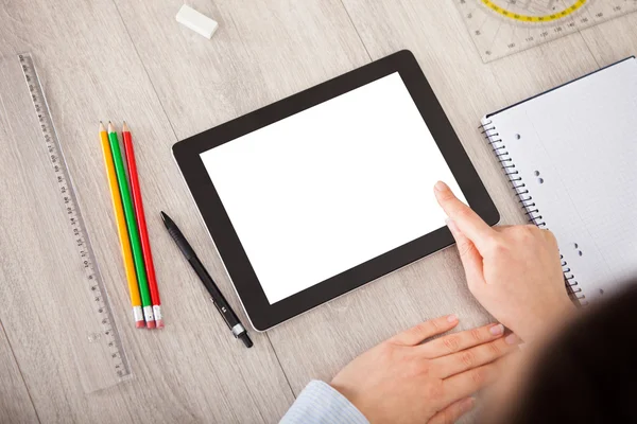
spatial distance the clear plastic ruler near (x=101, y=320) to the black ballpoint pen near (x=207, y=282) = 10 centimeters
longest side of the black ballpoint pen near (x=207, y=282) = 14 centimeters
the red pencil near (x=141, y=226) longest visible dimension = 19 centimeters
estimated depth of the red pencil near (x=141, y=226) = 77 centimeters
the green pencil near (x=132, y=224) len = 19 centimeters
breadth of the digital tablet near (x=329, y=188) = 24 centimeters
